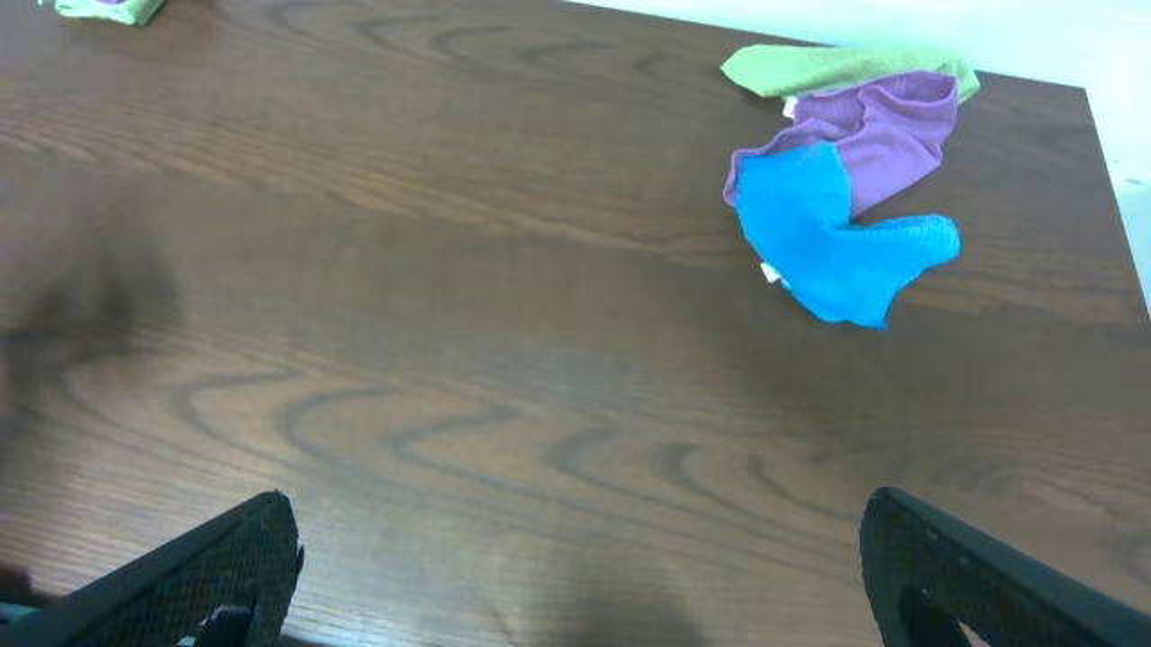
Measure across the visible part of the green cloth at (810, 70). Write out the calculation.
Actual size ≈ 27.1 cm
Opposite edges: (722, 68), (975, 75)
Size in the image = sqrt((975 - 722)^2 + (75 - 68)^2) = 253 px
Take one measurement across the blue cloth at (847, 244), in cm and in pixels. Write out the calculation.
Actual size ≈ 18.9 cm
Opposite edges: (740, 176), (908, 283)
Size in the image = sqrt((908 - 740)^2 + (283 - 176)^2) = 199 px
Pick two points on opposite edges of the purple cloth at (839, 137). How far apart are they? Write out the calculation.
Actual size ≈ 13.3 cm
Opposite edges: (829, 94), (857, 213)
Size in the image = sqrt((857 - 829)^2 + (213 - 94)^2) = 122 px
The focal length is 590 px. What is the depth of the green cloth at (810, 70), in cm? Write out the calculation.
Depth = focal length * actual size / size in the image = 590 * 27.1 / 253 = 63.2 cm
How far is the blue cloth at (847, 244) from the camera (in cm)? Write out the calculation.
Depth = focal length * actual size / size in the image = 590 * 18.9 / 199 = 56.0 cm
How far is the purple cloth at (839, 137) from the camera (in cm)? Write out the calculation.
Depth = focal length * actual size / size in the image = 590 * 13.3 / 122 = 64.3 cm
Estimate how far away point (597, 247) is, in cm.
58.5
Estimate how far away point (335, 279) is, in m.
0.553
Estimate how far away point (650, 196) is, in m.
0.613
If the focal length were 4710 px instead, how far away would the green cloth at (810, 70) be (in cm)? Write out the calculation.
Depth = focal length * actual size / size in the image = 4710 * 27.1 / 253 = 504.5 cm
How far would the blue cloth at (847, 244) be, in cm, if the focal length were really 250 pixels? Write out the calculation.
Depth = focal length * actual size / size in the image = 250 * 18.9 / 199 = 23.7 cm
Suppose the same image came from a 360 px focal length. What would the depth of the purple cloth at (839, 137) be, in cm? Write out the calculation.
Depth = focal length * actual size / size in the image = 360 * 13.3 / 122 = 39.2 cm
